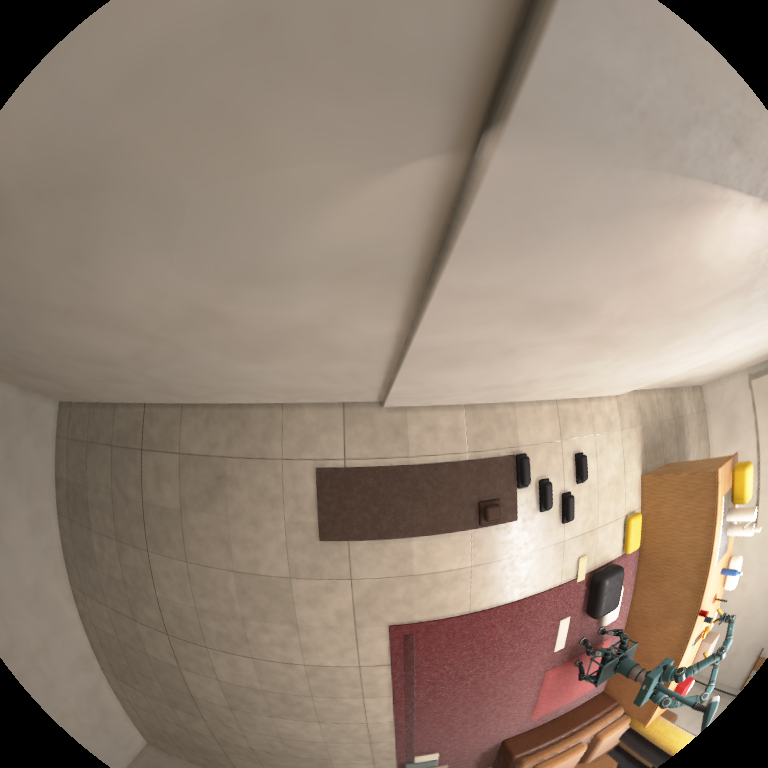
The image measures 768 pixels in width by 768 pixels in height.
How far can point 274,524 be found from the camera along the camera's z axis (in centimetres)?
163.2

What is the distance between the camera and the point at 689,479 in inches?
51.38

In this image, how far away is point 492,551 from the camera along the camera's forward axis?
1.688 metres

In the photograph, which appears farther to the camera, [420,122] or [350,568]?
[350,568]

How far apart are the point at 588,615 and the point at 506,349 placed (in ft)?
8.752

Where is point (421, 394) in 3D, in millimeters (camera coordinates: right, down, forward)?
(207, 58, 1556)

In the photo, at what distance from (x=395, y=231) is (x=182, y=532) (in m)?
2.301

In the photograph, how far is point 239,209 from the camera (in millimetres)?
352

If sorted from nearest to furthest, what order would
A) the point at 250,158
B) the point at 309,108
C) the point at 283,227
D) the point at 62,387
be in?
1. the point at 309,108
2. the point at 250,158
3. the point at 283,227
4. the point at 62,387

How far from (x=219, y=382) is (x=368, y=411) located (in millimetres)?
967

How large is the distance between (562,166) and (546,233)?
143 mm

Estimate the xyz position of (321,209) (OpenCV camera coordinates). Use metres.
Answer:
(-0.099, -0.275, 0.383)

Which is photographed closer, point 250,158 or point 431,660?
point 250,158

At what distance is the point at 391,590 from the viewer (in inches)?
61.97

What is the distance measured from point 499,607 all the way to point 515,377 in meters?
1.750

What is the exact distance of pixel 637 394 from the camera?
2.131 m

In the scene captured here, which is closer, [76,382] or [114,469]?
[76,382]

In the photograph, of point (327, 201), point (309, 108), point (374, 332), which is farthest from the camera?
point (374, 332)

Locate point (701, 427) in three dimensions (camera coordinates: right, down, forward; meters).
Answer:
(4.494, 0.616, 2.152)

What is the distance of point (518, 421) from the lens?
1.949m

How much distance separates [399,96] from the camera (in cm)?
20.4

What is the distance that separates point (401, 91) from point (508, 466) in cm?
207.6

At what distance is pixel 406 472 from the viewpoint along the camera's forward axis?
1.784 metres
